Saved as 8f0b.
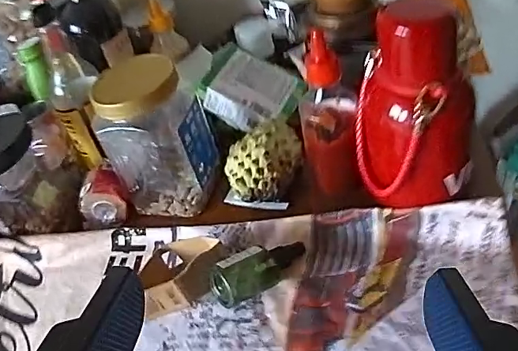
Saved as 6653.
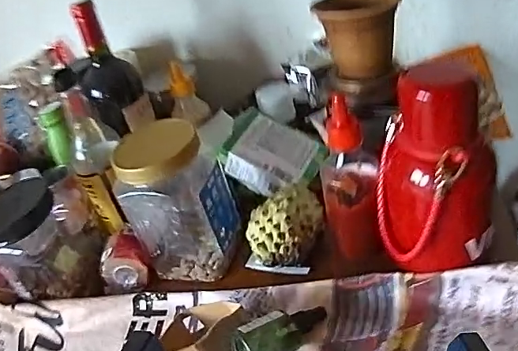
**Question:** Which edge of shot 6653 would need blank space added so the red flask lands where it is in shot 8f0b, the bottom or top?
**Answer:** bottom

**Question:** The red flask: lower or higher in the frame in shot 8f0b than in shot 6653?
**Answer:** higher

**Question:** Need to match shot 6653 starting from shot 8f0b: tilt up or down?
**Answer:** up

